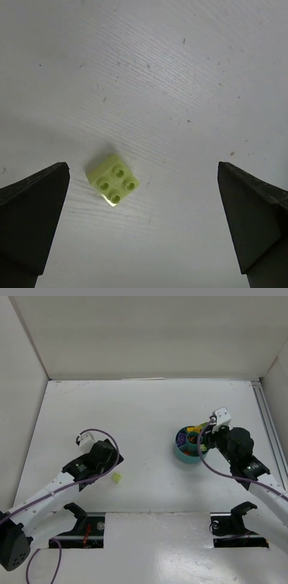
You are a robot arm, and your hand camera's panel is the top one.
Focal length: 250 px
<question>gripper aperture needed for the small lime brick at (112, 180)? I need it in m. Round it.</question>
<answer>Just about 0.03 m.</answer>
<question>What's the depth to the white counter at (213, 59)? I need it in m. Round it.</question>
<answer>Maybe 0.24 m.</answer>
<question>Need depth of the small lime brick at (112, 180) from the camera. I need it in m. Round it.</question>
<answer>I'd estimate 0.21 m.</answer>
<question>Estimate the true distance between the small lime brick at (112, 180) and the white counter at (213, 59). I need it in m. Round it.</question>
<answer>Around 0.15 m, point to point.</answer>
